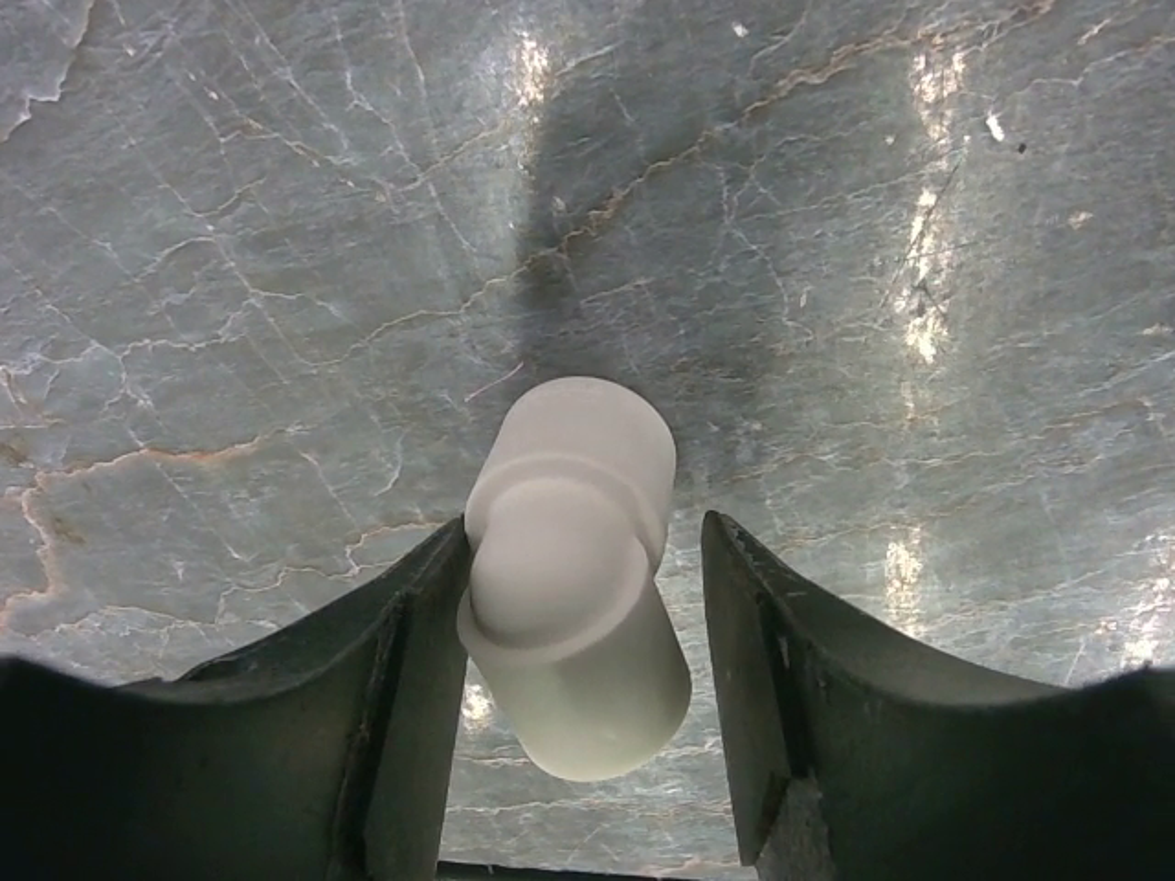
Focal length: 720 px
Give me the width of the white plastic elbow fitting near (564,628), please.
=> About 2.9cm.
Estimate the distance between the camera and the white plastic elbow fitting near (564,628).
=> About 10.8cm.
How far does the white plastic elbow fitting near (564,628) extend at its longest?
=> About 7.2cm.
